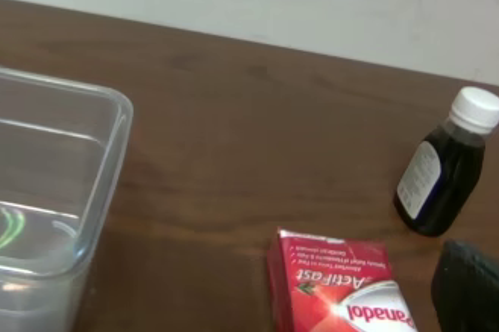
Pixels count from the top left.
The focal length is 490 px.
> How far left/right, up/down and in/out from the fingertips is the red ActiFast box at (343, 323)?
77 millimeters to the right, 136 millimeters down, 106 millimeters forward
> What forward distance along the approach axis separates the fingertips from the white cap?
224 millimeters
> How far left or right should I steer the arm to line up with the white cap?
191 millimeters to the right
